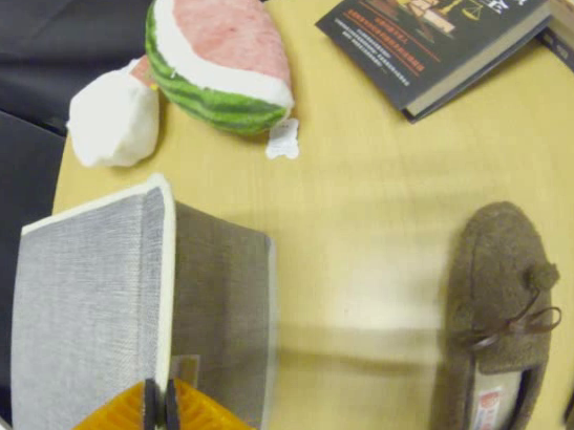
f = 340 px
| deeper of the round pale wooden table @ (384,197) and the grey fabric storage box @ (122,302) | The round pale wooden table |
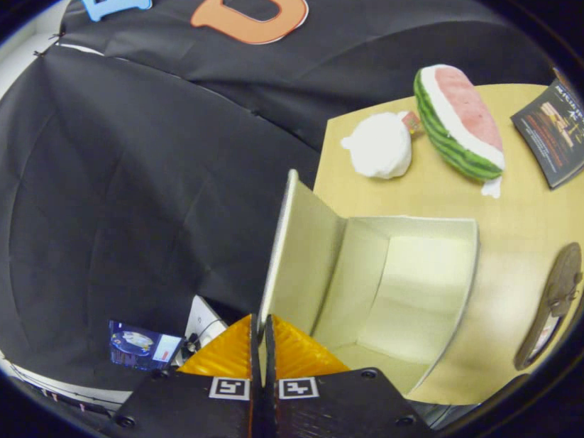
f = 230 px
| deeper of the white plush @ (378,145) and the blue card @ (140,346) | The blue card |
